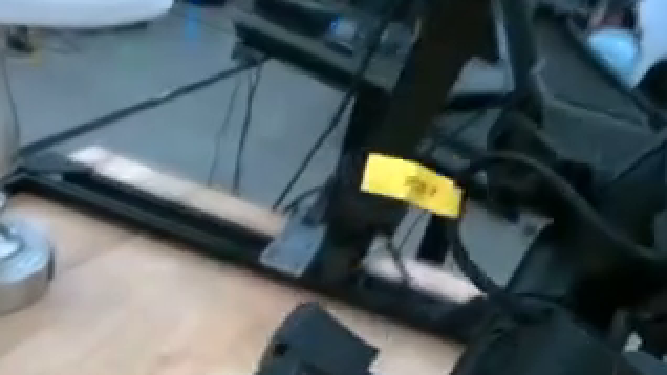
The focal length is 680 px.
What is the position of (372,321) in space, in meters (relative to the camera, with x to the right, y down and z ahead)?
(0.043, 0.147, 0.730)

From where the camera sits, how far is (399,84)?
1.977 feet

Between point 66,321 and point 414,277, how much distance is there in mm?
400

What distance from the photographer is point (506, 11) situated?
39.6cm

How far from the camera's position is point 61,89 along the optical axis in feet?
12.594

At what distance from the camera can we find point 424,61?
0.571 meters

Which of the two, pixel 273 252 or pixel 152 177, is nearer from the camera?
pixel 273 252

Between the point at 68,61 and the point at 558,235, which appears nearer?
the point at 558,235

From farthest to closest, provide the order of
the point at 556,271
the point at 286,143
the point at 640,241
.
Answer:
the point at 286,143 > the point at 556,271 > the point at 640,241

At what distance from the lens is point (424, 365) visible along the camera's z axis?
677 millimetres

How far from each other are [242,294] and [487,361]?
1.652ft

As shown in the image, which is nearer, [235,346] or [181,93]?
[235,346]

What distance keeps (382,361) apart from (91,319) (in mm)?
273

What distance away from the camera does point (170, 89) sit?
170.99 inches

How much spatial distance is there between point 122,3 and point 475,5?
24.7 cm

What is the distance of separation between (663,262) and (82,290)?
0.557m

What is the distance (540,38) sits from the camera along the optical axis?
14.10 inches

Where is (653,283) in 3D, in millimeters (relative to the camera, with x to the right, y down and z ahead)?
(108, 32, 219)

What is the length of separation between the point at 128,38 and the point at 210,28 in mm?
904

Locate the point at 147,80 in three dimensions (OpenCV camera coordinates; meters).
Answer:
(-1.133, -0.646, 4.392)

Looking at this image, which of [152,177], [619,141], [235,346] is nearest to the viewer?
[619,141]

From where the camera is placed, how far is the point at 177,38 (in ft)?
17.925

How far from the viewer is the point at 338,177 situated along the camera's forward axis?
0.716 m
